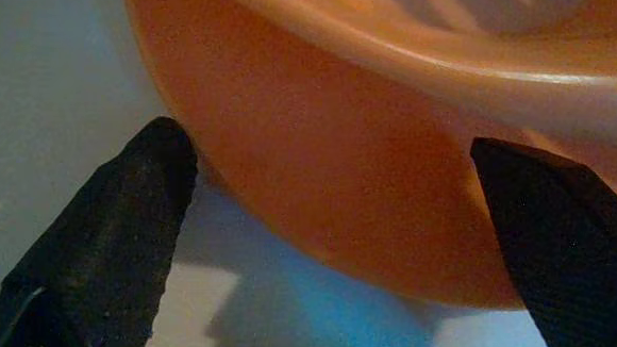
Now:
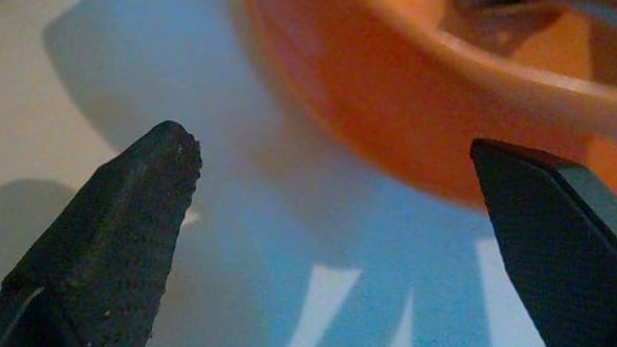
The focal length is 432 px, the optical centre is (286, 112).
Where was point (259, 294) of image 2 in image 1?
out of view
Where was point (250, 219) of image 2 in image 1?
hidden
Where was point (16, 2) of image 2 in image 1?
out of view
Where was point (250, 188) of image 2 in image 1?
hidden
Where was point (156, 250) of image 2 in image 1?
on the gripper
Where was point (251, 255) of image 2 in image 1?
hidden
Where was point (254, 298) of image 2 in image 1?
out of view
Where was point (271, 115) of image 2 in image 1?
hidden
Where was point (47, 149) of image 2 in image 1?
out of view
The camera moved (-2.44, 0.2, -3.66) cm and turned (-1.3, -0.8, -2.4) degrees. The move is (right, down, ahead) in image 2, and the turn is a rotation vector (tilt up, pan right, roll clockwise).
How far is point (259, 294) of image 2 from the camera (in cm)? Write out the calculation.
In image 1: out of view, so can't triangulate
Estimated depth ≈ 12.0 cm
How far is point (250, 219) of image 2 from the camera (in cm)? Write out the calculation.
In image 1: hidden, so can't triangulate
Estimated depth ≈ 13.1 cm
